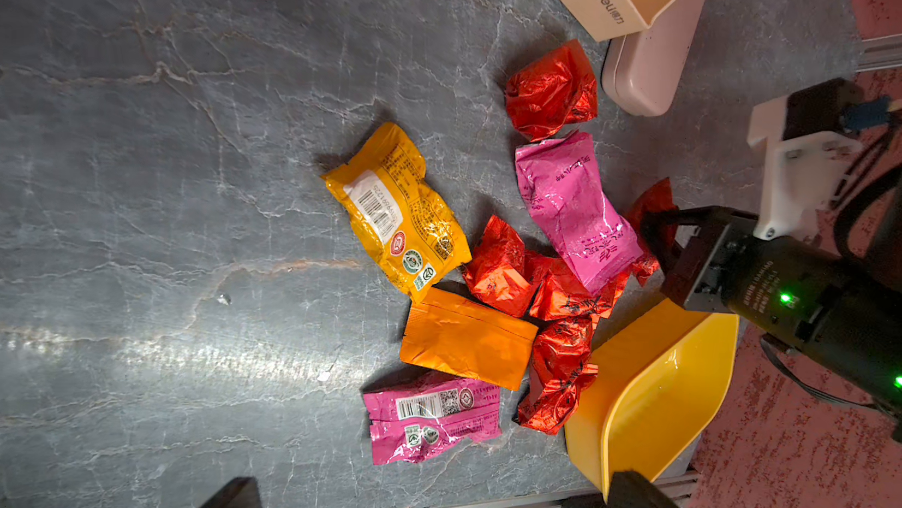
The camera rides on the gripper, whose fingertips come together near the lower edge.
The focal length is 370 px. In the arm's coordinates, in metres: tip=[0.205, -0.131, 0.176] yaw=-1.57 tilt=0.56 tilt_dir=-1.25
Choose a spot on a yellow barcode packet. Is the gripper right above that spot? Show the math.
Yellow barcode packet: pixel (404, 225)
Spot straight below the gripper: (298, 297)
Offset right in the image ≈ 0.062 m
Offset up in the image ≈ 0.040 m
Image right, in the arm's axes = (cos(yaw), sin(yaw)) = (cos(-1.57), sin(-1.57)) = (0.001, -1.000)
Image up, in the arm's axes = (-sin(yaw), cos(yaw)) = (1.000, 0.001)
Move = offset right * image right + offset up * image up = 0.062 * (0.001, -1.000) + 0.040 * (1.000, 0.001) = (0.040, -0.062) m
New position = tip + move = (0.205, -0.131) + (0.040, -0.062) = (0.245, -0.193) m
Distance to move = sqrt(0.040^2 + (-0.062)^2) = 0.074 m
Lined up (within 0.02 m)? 0.074 >= 0.02, so no
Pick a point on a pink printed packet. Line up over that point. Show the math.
Pink printed packet: pixel (590, 235)
Spot straight below the gripper: (298, 297)
Offset right in the image ≈ 0.204 m
Offset up in the image ≈ 0.026 m
Image right, in the arm's axes = (cos(yaw), sin(yaw)) = (cos(-1.57), sin(-1.57)) = (0.001, -1.000)
Image up, in the arm's axes = (-sin(yaw), cos(yaw)) = (1.000, 0.001)
Move = offset right * image right + offset up * image up = 0.204 * (0.001, -1.000) + 0.026 * (1.000, 0.001) = (0.026, -0.204) m
New position = tip + move = (0.205, -0.131) + (0.026, -0.204) = (0.231, -0.335) m
Distance to move = sqrt(0.026^2 + (-0.204)^2) = 0.206 m
Already lined up (within 0.02 m)? 0.206 >= 0.02, so no
